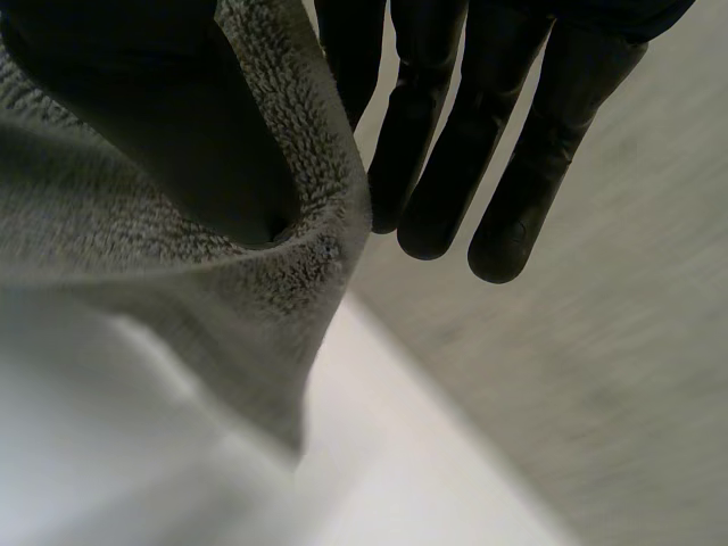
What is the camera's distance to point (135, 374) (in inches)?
13.04

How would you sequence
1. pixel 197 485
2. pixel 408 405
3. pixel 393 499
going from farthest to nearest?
pixel 408 405 > pixel 393 499 > pixel 197 485

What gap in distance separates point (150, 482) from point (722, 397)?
22.44 inches

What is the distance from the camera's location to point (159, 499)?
0.275 metres

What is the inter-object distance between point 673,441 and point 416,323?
332 millimetres

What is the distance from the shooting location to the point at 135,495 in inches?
10.54

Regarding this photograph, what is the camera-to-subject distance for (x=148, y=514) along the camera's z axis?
264 millimetres

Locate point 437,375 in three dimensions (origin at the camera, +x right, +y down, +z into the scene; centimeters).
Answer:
(10.9, 15.0, 63.2)

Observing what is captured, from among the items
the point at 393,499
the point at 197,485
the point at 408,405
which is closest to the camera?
the point at 197,485

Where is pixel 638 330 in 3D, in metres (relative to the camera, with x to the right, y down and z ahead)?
(0.327, 0.072, 0.522)

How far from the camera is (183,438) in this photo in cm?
31.8

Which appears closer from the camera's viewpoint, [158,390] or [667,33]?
[158,390]

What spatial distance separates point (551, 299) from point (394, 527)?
331 mm

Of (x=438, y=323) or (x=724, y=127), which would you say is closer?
(x=724, y=127)

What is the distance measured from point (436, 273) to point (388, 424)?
22.1 centimetres

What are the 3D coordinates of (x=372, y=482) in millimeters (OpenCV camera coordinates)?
(12, 199, 415)

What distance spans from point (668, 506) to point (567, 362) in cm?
19.2

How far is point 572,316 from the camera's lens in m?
0.552

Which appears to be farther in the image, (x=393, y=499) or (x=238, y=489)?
(x=393, y=499)

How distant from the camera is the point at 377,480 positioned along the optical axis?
16.56 inches

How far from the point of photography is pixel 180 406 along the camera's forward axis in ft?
1.102

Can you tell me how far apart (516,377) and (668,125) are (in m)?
0.346

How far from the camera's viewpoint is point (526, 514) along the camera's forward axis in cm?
56.6
